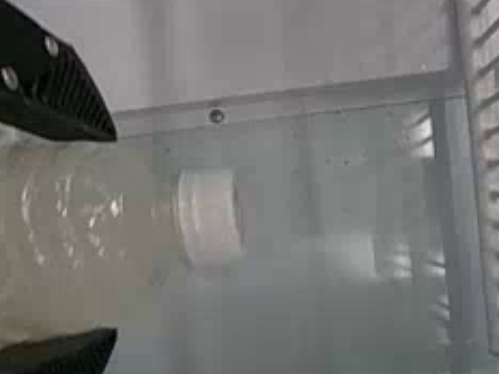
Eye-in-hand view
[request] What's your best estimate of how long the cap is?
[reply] 3.0 cm.
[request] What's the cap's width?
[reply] 1.8 cm.
